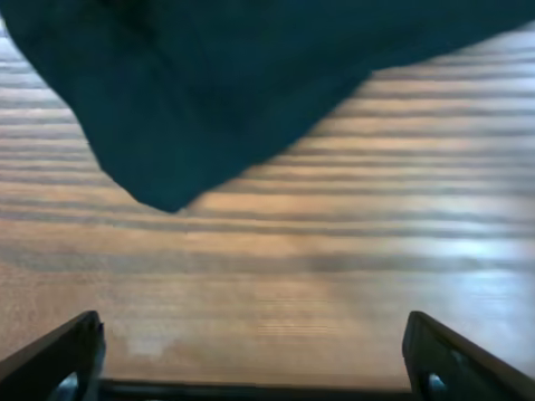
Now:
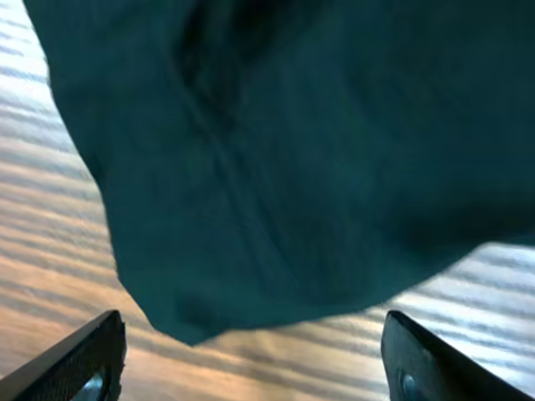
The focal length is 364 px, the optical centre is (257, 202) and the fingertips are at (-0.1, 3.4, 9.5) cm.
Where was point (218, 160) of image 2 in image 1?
[152, 66]
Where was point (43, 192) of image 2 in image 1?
[33, 125]
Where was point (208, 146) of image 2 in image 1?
[142, 57]
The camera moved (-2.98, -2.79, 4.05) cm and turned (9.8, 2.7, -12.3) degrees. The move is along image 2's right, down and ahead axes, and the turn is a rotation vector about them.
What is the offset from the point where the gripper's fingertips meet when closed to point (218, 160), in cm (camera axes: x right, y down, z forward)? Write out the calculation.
In image 1: (152, 66)
Lens distortion: small
Corrected for the turn = (152, 66) rotated by (-9.8, -2.7, 12.3) degrees = (163, 112)
Disparity in x = 163 - 218 = -55 px
Pixels from centre = 163 - 257 = -94 px
Depth = (focal length * move right - pixels from centre * move ahead) / disparity = (364 * (-2.98) - (-94) * 4.05) / (-55) = (-1084.72 - (-380.7)) / (-55) = -704.02 / (-55) = 12.8 cm
Right of the camera = (x - centre x) * depth / focal length = (218 - 257) * 12.8 / 364 = -1.4 cm
Down from the camera = (y - centre y) * depth / focal length = (160 - 202) * 12.8 / 364 = -1.5 cm
From the fingertips = (right, down, depth) - fingertips = (-1.4, -1.5, 12.8) - (-0.1, 3.4, 9.5) = (-1.3, -4.9, 3.3) cm
Between the fingers? no
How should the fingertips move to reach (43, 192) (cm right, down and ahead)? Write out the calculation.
In image 1: (33, 125)
Lens distortion: small
Corrected for the turn = (33, 125) rotated by (-9.8, -2.7, 12.3) degrees = (32, 139)
Disparity in y = 139 - 192 = -53 px
Pixels from centre = 139 - 202 = -63 px
Depth = (focal length * move down - pixels from centre * move ahead) / disparity = (364 * (-2.79) - (-63) * 4.05) / (-53) = (-1015.56 - (-255.15)) / (-53) = -760.41 / (-53) = 14.3 cm
Right of the camera = (x - centre x) * depth / focal length = (43 - 257) * 14.3 / 364 = -8.4 cm
Down from the camera = (y - centre y) * depth / focal length = (192 - 202) * 14.3 / 364 = -0.4 cm
From the fingertips = (right, down, depth) - fingertips = (-8.4, -0.4, 14.3) - (-0.1, 3.4, 9.5) = (-8.3, -3.8, 4.8) cm
Between the fingers? no
